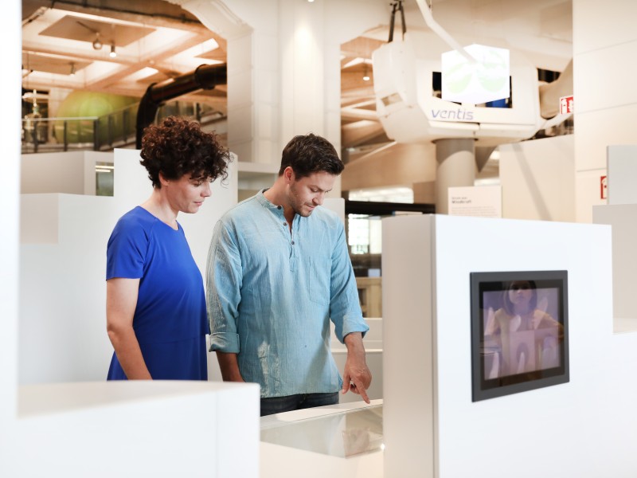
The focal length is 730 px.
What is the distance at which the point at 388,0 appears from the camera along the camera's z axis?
756cm

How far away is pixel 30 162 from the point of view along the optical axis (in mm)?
5473

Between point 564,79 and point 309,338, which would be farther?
point 564,79

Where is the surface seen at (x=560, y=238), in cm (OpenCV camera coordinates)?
(72, 0, 217)

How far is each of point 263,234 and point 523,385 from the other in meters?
0.89

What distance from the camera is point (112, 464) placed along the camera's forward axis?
118 cm

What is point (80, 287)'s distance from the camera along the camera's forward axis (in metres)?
3.54

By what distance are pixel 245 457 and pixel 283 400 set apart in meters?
0.97

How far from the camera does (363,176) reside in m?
11.1

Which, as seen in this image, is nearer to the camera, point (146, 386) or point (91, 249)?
point (146, 386)

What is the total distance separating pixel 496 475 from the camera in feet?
6.28

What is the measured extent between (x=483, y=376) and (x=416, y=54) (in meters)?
5.33

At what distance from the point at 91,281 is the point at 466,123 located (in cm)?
450

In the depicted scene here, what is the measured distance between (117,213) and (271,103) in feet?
11.3

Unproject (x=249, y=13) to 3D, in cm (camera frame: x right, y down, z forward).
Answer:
(-64, -209, 677)

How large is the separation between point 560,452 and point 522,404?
0.84 ft

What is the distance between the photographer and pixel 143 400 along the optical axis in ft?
4.02

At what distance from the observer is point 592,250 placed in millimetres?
2309

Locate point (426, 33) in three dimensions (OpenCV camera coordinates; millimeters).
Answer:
(1045, -1986, 7094)

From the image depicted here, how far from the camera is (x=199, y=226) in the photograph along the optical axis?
13.4ft

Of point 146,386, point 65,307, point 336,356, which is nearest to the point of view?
point 146,386

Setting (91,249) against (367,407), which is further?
(91,249)

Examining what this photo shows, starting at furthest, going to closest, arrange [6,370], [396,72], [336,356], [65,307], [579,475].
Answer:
[396,72]
[336,356]
[65,307]
[579,475]
[6,370]
